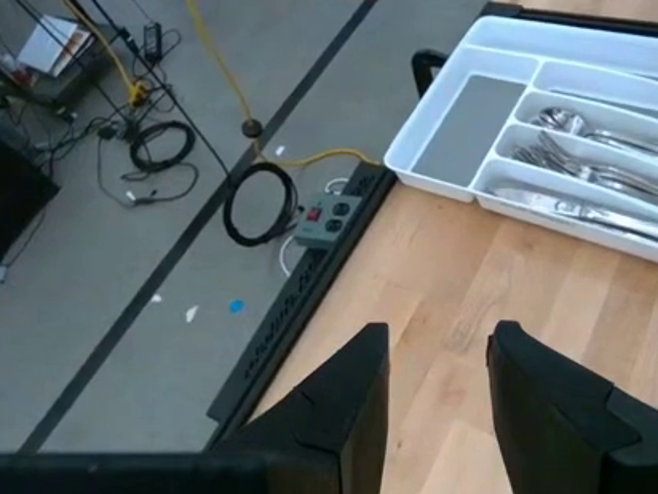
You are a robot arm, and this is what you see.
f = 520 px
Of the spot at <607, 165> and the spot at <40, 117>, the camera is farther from the spot at <40, 117>.
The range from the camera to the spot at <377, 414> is 8.4 centimetres.
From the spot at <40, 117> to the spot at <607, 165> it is 289.7 centimetres.
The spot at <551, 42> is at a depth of 70.4 centimetres.
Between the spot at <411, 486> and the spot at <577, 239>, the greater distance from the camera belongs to the spot at <577, 239>.
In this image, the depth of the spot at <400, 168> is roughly 64.6 centimetres.
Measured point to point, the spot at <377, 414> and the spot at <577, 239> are 55.6 centimetres apart.
